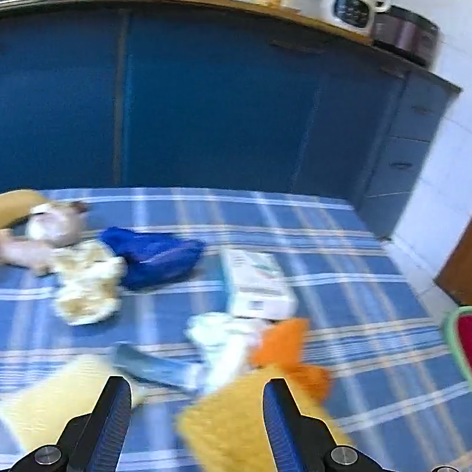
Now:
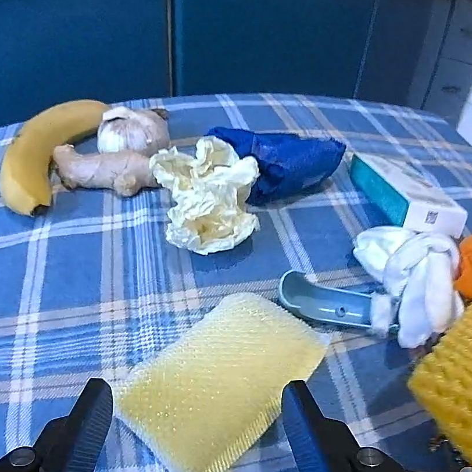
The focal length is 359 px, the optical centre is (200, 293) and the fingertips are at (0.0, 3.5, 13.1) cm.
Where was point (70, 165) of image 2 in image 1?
[4, 247]
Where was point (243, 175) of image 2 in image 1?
[104, 273]
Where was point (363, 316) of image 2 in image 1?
[181, 378]
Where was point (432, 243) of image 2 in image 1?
[235, 327]
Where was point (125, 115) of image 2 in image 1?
[48, 211]
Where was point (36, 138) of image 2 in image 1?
out of view
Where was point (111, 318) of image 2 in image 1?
[11, 361]
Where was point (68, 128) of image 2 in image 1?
[9, 214]
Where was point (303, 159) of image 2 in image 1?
[163, 257]
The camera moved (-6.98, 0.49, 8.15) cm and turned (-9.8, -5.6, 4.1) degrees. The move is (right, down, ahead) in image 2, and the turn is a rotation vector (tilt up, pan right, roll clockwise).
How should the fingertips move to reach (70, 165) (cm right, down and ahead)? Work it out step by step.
Match in image 1: (4, 247)
Lens distortion: too large to triangulate
Depth ≈ 23.1 cm
Right of the camera ≈ -9.2 cm
Down from the camera ≈ -9.0 cm
From the fingertips = (right, down, depth) - fingertips = (-9.2, -9.0, 23.1) - (0.0, 3.5, 13.1) = (-9.2, -12.5, 10.0) cm
If I closed now, would that point be between the fingertips? no
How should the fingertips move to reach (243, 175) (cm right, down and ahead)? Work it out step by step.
Match in image 1: (104, 273)
Lens distortion: small
Corrected for the turn = (104, 273) rotated by (9.8, 5.6, -4.1) degrees = (136, 217)
Disparity in x = 136 - 243 = -107 px
Pixels from centre = 136 - 200 = -64 px
Depth = (focal length · move right - pixels from centre · move ahead) / disparity = (359 · (-6.98) - (-64) · 8.15) / (-107) = (-2505.82 - (-521.6)) / (-107) = -1984.22 / (-107) = 18.5 cm
Right of the camera ≈ 2.3 cm
Down from the camera ≈ -6.3 cm
From the fingertips = (right, down, depth) - fingertips = (2.3, -6.3, 18.5) - (0.0, 3.5, 13.1) = (2.3, -9.8, 5.4) cm
If I closed now, would that point be between the fingertips? no
